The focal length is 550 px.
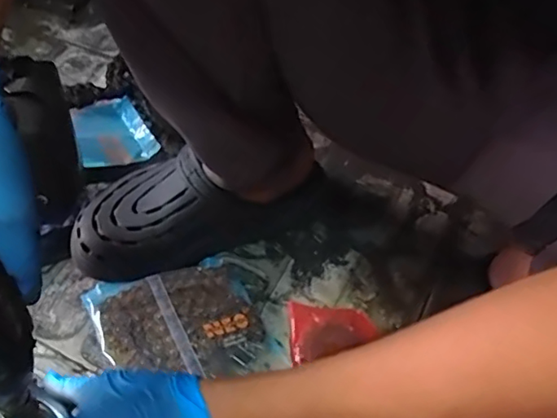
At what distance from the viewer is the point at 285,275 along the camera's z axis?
0.557 m

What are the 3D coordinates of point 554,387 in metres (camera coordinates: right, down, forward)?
(0.111, 0.077, 0.252)

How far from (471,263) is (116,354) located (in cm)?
35.0

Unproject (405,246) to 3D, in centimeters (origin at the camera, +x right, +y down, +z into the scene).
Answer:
(12.3, 4.4, 61.1)

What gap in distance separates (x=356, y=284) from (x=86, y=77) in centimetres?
44.6

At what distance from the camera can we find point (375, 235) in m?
0.601

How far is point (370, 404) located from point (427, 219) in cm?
39.4

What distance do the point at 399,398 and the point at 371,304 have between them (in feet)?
0.954

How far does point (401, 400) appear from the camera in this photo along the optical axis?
10.28 inches

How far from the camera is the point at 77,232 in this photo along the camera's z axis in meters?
0.502

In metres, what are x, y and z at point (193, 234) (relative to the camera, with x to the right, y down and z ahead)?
(-0.082, 0.025, 0.522)

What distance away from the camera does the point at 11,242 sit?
27.9cm

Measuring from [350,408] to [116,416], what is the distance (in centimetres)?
12.9

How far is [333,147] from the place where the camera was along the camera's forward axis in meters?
0.677

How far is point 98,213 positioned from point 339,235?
0.250 m

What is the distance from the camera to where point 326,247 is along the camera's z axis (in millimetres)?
588

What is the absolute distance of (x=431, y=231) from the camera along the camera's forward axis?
0.627 m

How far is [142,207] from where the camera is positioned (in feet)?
1.703
